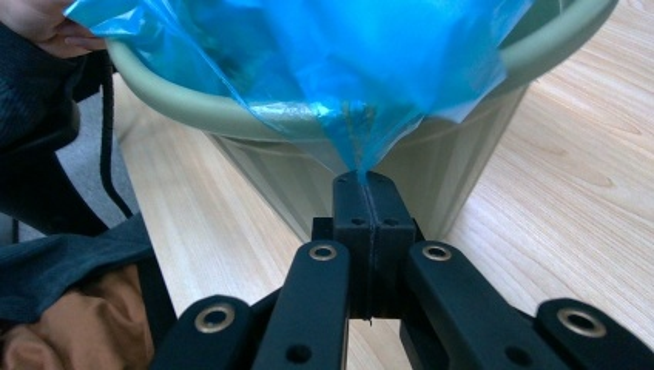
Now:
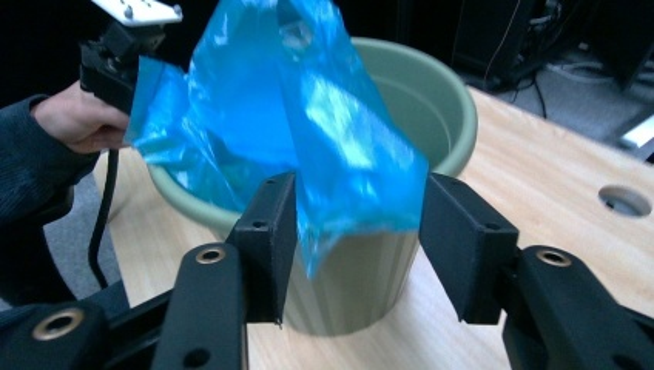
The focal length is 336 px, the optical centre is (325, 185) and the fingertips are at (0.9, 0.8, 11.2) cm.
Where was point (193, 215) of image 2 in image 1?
[176, 111]
